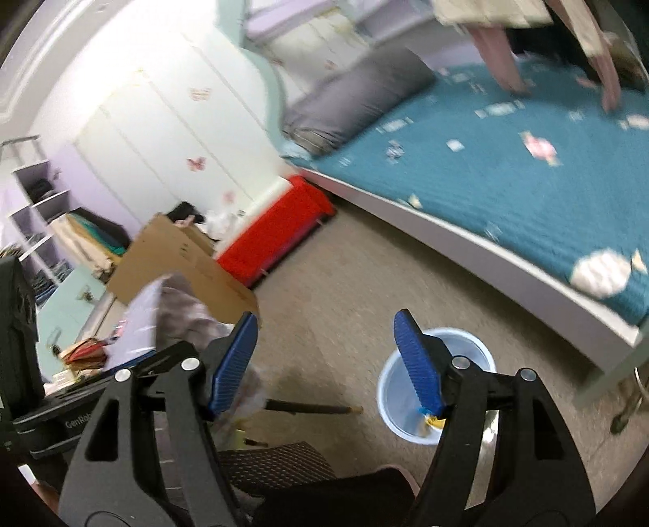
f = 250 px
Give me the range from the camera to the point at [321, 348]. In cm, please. 97.6 centimeters or so.
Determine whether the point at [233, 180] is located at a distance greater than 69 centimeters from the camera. Yes
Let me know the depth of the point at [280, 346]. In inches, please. 44.1 inches or so.
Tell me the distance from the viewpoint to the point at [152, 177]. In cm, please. Close to 140.3 centimeters.
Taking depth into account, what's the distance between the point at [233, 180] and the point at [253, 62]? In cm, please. Just about 88.5 centimeters.
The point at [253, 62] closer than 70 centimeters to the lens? No
